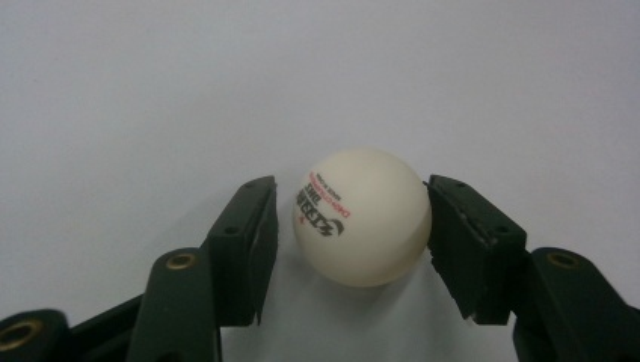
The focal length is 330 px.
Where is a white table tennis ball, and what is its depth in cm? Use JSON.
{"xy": [361, 207], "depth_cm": 7.0}
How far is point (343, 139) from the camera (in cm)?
13.6
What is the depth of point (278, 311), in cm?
10.1
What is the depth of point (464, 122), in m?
0.147
